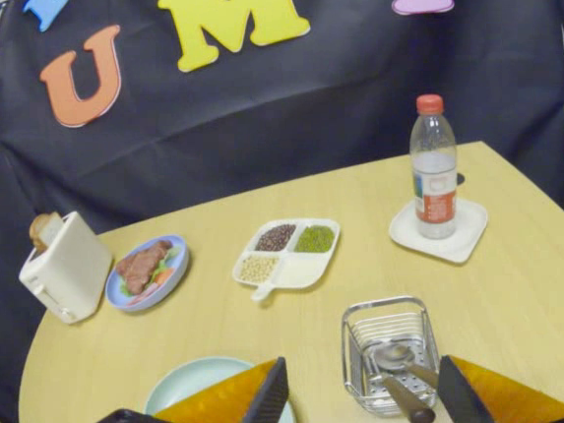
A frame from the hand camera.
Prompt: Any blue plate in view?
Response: Yep

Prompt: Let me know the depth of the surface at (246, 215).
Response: Approximately 657 mm

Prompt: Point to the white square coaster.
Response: (464, 238)

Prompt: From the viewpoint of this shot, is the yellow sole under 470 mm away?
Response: Not in frame

